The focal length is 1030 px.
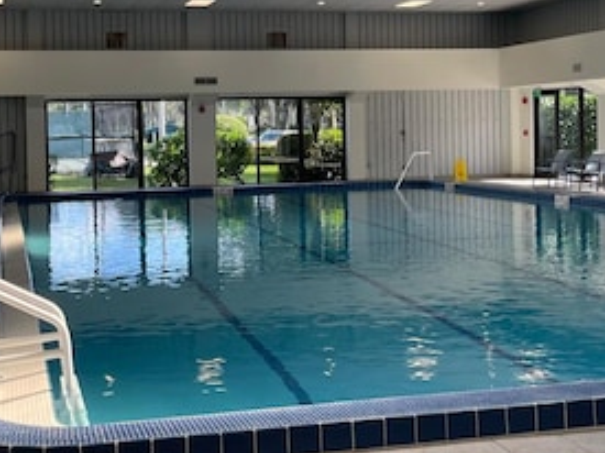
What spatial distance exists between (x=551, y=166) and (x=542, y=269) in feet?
42.8

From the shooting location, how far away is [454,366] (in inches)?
246

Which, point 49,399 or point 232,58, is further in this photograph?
point 232,58

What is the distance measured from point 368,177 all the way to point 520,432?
59.2 feet

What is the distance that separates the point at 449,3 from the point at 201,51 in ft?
16.4

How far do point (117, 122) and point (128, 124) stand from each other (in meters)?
0.23

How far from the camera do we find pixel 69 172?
20748 mm

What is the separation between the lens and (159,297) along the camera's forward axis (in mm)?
8709

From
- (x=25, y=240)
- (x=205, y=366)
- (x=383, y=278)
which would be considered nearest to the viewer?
(x=205, y=366)

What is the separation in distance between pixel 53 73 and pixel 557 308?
13.6 meters

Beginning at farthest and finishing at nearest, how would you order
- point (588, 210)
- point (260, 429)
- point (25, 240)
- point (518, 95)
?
1. point (518, 95)
2. point (588, 210)
3. point (25, 240)
4. point (260, 429)

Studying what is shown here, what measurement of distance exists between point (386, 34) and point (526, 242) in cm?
1088

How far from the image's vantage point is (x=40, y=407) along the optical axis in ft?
17.0

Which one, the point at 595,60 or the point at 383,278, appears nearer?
the point at 383,278

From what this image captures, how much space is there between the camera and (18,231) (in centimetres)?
1274

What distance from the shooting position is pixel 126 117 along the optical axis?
21001 mm

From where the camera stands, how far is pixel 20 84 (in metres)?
19.1

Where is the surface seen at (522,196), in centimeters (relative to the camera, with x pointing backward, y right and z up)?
(-1722, 367, 51)

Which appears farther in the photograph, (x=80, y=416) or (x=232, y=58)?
(x=232, y=58)

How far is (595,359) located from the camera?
6349 millimetres

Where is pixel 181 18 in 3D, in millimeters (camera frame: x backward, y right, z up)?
(-20371, -2443, 4194)

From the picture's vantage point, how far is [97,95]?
1978 cm

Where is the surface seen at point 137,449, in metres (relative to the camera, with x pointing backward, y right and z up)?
(-3.73, -0.59, -0.79)
